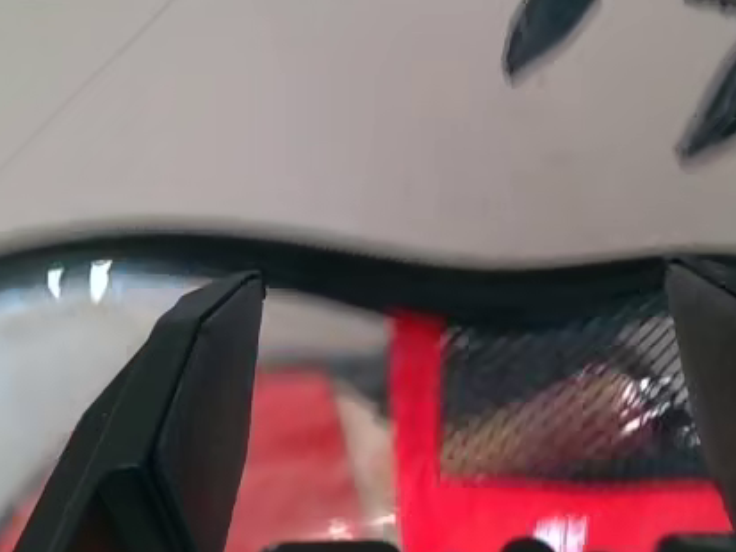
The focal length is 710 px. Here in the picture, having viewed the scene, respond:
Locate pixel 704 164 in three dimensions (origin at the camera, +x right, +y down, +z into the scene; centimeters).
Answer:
(18.5, -6.1, 37.0)

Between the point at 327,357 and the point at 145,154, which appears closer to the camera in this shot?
the point at 327,357

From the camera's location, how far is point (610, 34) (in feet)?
1.585

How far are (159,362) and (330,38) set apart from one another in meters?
0.503

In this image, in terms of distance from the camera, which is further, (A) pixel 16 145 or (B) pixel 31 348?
(A) pixel 16 145

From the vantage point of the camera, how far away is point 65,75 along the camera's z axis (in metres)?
0.590

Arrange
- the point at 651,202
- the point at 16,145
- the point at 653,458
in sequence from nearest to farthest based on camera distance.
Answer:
the point at 653,458
the point at 651,202
the point at 16,145

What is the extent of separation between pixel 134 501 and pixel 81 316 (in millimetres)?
320

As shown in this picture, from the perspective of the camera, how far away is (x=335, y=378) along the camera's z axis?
31.3 centimetres

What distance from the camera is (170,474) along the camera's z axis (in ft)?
0.274

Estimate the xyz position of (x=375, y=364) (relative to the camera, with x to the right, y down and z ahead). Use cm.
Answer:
(0.4, 4.0, 31.6)

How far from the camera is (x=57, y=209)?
45.3 centimetres

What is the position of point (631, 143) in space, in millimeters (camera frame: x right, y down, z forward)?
(153, -77, 394)

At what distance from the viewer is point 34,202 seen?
46.2 cm

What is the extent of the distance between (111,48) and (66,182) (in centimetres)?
19.3

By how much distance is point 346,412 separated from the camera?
0.968ft

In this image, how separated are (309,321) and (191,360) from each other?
25.0 centimetres

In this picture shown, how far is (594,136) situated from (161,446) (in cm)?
37.5

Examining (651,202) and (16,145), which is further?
(16,145)

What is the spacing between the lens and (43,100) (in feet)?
1.854

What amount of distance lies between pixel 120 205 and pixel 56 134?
123mm

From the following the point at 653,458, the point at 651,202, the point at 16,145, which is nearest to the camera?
the point at 653,458

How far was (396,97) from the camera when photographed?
1.562 feet
